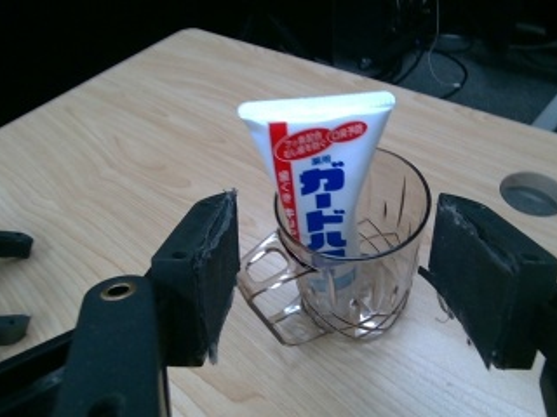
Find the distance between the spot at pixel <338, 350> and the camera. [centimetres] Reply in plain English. Depth: 23.6 cm.
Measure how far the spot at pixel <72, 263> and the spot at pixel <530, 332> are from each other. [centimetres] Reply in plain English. Just about 33.7 cm.
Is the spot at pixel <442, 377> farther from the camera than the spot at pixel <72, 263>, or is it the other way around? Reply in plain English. The spot at pixel <72, 263> is further away.
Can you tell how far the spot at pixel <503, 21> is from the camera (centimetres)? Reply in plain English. 130.1 cm or so.
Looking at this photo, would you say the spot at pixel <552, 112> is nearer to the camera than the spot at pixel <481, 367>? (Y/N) N
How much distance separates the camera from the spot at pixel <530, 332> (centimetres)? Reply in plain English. Close to 6.9 cm.
